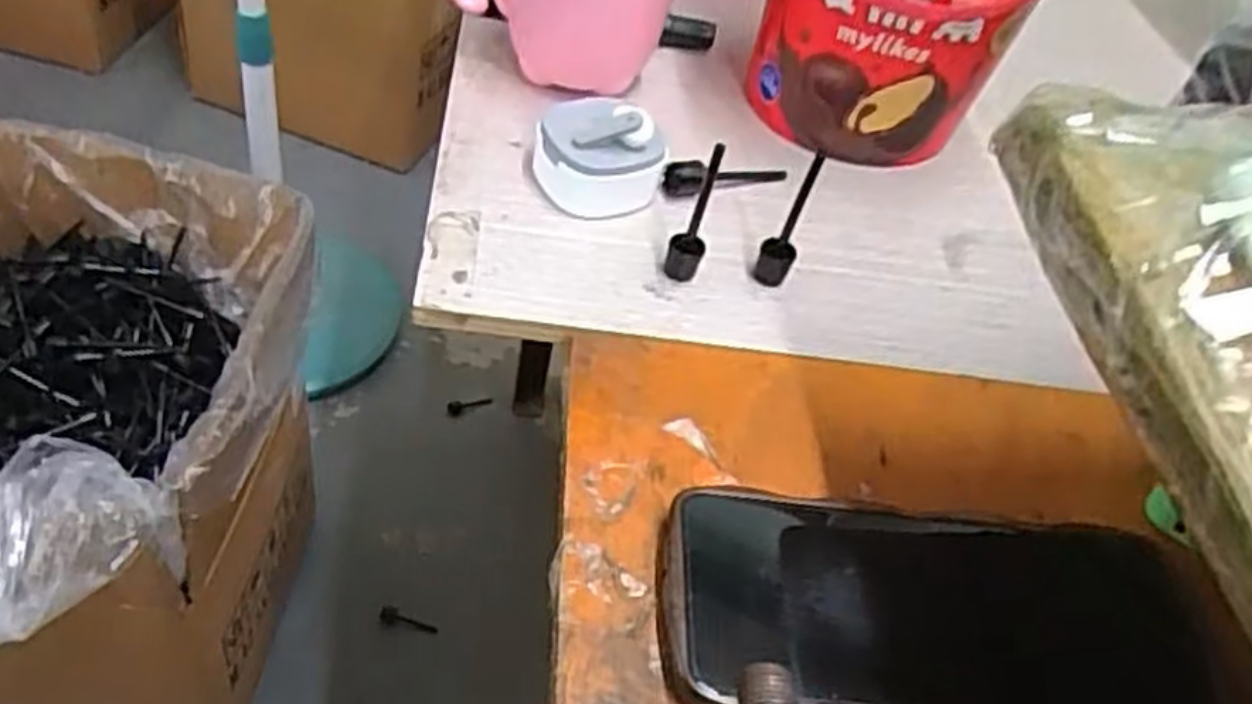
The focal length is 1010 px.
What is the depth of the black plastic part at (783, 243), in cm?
41.4
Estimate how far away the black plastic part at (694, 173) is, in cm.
47.0
